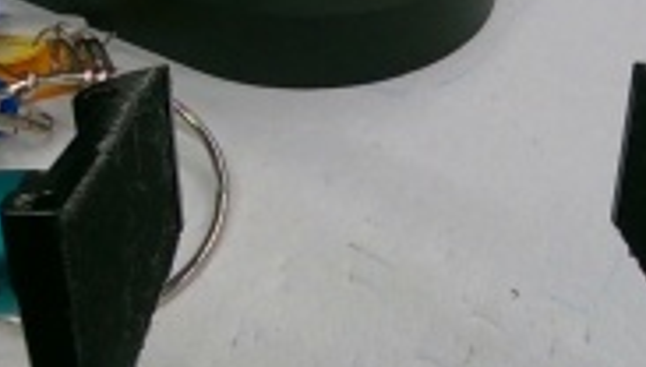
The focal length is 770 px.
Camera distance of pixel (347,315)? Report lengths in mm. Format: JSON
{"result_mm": 197}

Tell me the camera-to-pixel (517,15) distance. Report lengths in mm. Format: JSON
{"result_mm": 299}

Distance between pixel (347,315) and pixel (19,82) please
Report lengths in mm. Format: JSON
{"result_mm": 133}

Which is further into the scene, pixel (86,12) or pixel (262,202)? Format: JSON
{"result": "pixel (86,12)"}

